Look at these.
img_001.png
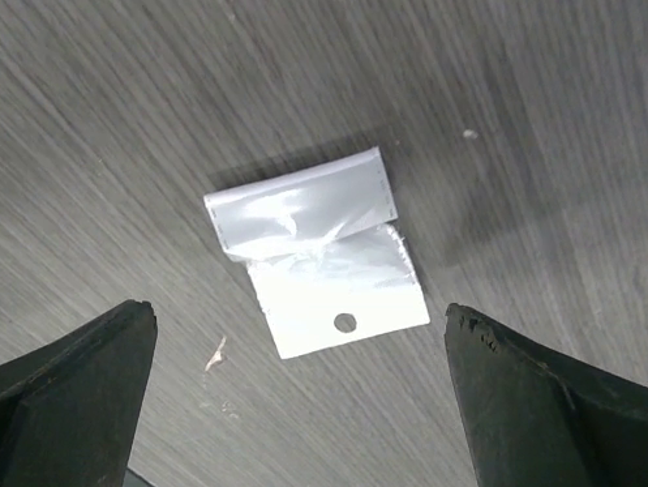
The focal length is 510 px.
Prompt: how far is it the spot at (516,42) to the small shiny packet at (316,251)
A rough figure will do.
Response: roughly 75 mm

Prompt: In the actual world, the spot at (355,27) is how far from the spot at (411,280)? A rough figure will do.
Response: roughly 75 mm

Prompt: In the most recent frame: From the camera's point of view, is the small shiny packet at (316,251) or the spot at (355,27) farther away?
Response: the small shiny packet at (316,251)

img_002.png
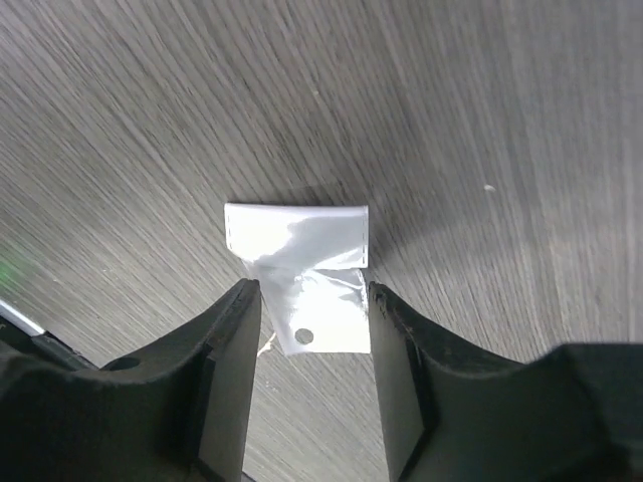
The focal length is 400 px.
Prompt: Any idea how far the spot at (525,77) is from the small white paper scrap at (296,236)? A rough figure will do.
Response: roughly 88 mm

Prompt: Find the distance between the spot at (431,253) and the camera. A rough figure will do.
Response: roughly 152 mm

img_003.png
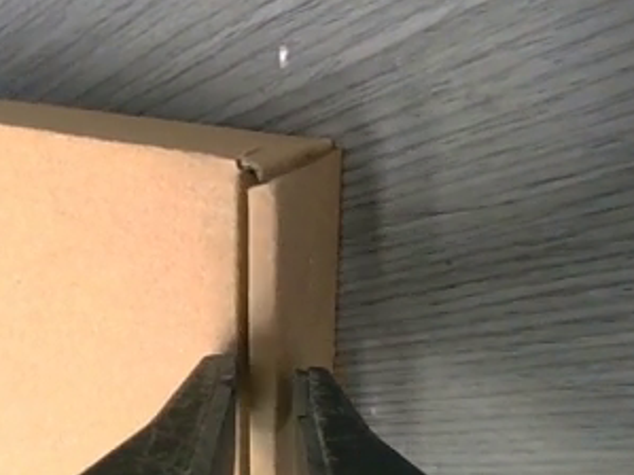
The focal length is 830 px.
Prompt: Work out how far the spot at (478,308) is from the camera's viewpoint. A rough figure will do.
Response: roughly 148 mm

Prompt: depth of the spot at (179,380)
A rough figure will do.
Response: roughly 155 mm

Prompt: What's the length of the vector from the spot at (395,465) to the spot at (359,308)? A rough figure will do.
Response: roughly 72 mm

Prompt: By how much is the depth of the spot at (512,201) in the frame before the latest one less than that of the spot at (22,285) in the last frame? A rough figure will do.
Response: 33 mm

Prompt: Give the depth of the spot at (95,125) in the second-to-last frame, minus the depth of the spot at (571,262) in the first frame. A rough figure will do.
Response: -31 mm

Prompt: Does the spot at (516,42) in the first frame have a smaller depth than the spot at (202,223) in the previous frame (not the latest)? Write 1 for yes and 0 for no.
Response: 1

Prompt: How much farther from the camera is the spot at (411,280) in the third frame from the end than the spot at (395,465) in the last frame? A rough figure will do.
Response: 64 mm

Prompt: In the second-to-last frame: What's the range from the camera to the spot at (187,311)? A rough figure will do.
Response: roughly 183 mm

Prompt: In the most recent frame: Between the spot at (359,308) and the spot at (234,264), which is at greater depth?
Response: the spot at (359,308)

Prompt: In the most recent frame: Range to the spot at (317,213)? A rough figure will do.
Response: roughly 152 mm

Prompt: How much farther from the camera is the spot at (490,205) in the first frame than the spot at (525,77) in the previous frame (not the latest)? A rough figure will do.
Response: 37 mm

